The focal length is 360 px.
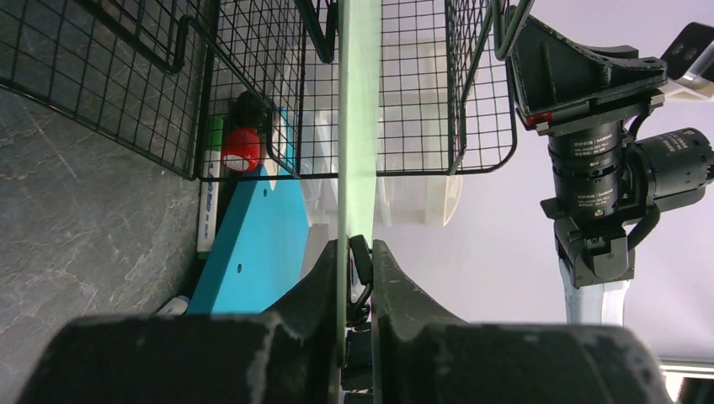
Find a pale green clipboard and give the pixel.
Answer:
(357,126)

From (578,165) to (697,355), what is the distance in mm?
782

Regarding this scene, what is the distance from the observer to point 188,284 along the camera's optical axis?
0.944 ft

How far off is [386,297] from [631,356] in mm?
60

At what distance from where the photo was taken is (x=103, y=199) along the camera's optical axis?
0.210m

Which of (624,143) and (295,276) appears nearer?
(624,143)

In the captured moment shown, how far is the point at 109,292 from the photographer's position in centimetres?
21.3

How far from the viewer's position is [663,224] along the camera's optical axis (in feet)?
2.349

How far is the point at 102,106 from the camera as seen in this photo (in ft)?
0.685

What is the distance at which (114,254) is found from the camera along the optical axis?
217 millimetres

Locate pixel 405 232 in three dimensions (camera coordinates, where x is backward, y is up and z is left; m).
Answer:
(-0.815, -0.066, -0.095)

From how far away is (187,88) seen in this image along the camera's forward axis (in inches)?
11.42

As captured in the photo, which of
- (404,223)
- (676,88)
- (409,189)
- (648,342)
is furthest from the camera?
(648,342)

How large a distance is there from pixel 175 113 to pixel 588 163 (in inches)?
13.70

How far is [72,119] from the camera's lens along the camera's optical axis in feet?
0.626

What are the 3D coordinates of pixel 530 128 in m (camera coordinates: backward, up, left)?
(-0.315, 0.065, -0.146)

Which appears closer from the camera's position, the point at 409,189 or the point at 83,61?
the point at 83,61

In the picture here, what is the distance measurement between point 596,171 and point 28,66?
0.402 metres
